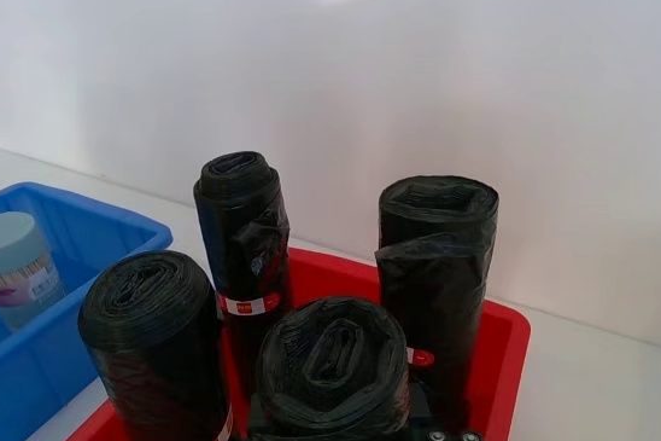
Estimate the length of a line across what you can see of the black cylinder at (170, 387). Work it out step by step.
Real size ≈ 3.7 cm
Opposite edges: (117, 411), (219, 366)
Size in the image = √((219 − 117)² + (411 − 366)²) = 111 px
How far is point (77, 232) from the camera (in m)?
0.40
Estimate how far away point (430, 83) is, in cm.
31.9
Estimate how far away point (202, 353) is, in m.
0.15
